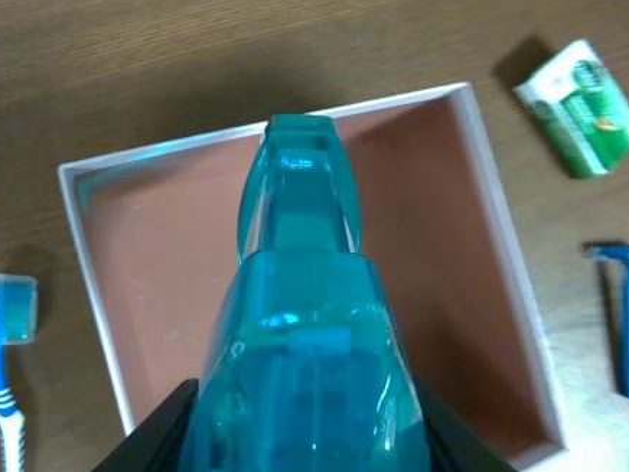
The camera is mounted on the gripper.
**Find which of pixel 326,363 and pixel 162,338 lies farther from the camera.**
Pixel 162,338.

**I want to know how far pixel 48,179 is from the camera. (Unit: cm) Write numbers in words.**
Twenty-six centimetres.

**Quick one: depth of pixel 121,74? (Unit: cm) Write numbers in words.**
Twenty-eight centimetres.

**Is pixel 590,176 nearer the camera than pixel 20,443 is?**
No.

